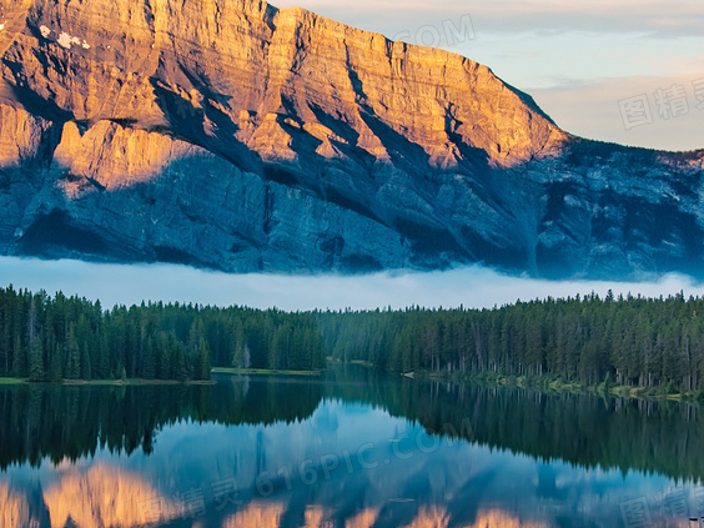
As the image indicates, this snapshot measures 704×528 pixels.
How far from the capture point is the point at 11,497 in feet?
236

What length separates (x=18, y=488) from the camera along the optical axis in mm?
75268

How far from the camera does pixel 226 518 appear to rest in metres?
68.2

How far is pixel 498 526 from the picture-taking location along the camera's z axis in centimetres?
6879

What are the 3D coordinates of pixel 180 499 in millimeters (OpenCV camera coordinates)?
(-9826, 13509, 74178)

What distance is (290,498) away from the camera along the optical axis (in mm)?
77726

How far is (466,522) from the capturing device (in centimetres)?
6990

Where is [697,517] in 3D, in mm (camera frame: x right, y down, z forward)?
(18418, 13559, 70536)

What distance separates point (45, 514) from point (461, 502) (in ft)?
81.4

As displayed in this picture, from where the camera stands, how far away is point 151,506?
70.9m

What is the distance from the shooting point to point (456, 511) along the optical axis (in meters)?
73.8

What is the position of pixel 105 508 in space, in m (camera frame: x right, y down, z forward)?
(-13.24, 13.14, 69.39)

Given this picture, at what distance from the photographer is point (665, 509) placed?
2925 inches

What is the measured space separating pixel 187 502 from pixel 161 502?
5.05ft
